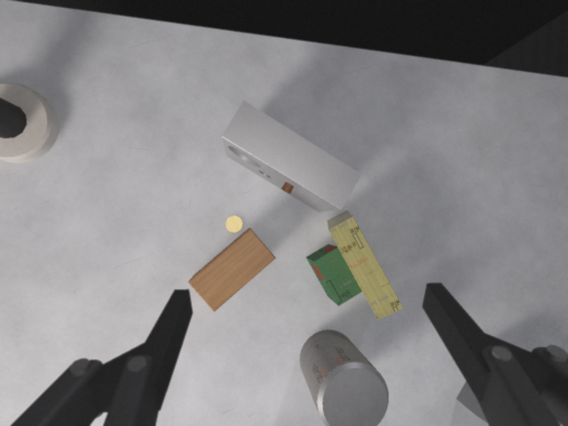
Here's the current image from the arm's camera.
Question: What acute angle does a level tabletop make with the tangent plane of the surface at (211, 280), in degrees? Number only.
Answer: 0

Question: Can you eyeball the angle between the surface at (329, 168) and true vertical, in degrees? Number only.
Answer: 90

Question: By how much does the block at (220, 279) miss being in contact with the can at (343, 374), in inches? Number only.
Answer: 4.5

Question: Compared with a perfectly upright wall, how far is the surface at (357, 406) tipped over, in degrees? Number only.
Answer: 90

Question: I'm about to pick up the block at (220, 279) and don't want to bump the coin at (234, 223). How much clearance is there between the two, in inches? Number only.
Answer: 0.2

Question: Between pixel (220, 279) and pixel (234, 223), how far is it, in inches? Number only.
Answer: 3.3

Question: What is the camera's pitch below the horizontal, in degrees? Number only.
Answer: 83

